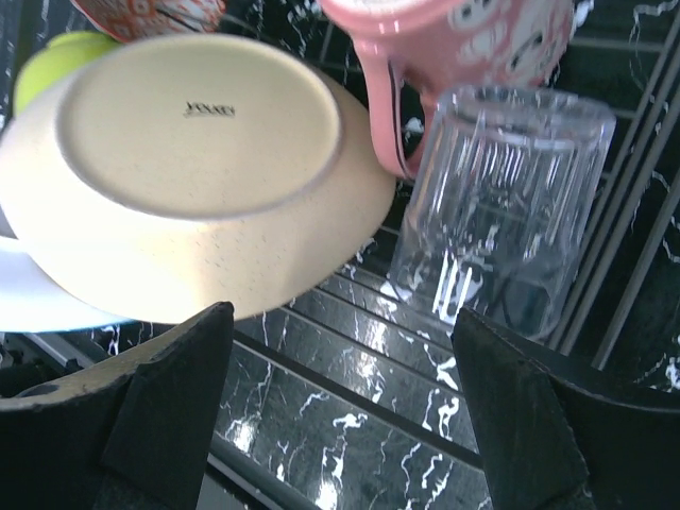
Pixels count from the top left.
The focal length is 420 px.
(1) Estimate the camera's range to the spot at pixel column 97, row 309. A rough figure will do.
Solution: roughly 18 centimeters
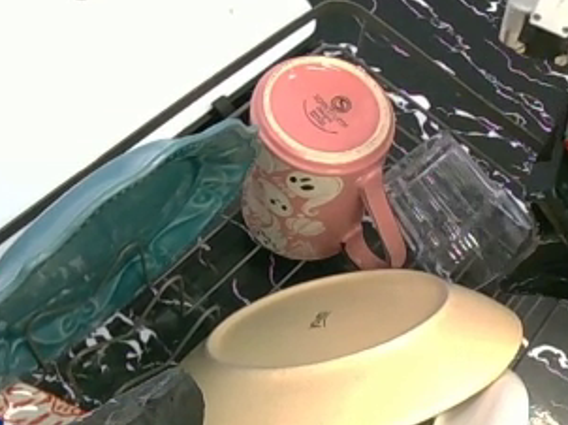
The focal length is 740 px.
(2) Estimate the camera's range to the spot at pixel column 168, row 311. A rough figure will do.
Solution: roughly 52 centimeters
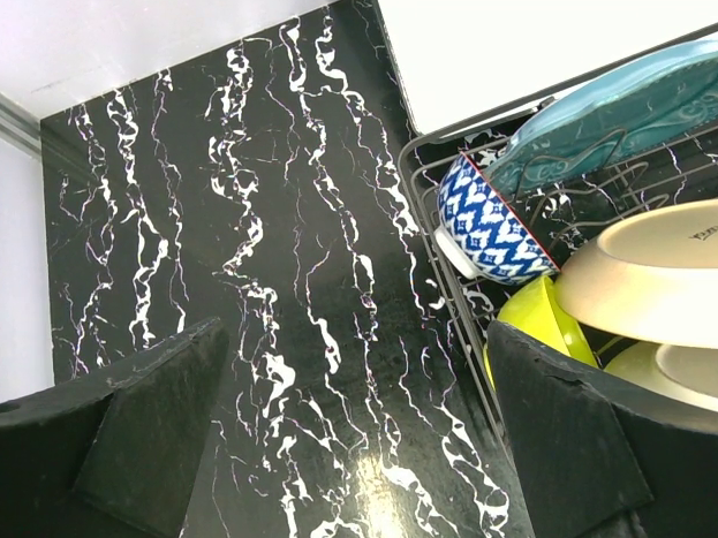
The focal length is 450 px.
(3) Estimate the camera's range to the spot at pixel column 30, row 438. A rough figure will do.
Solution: roughly 6 centimeters
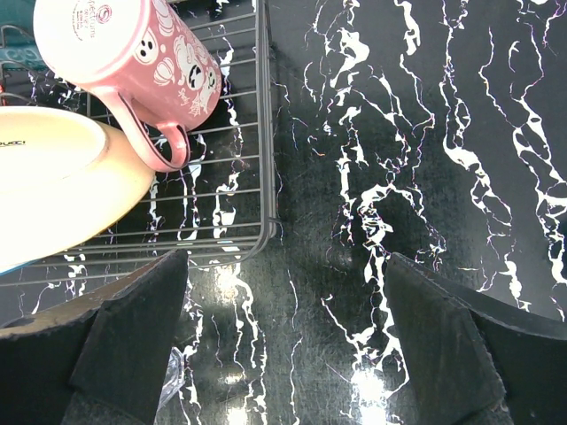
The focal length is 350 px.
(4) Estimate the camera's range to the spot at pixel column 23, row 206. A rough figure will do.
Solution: roughly 21 centimeters
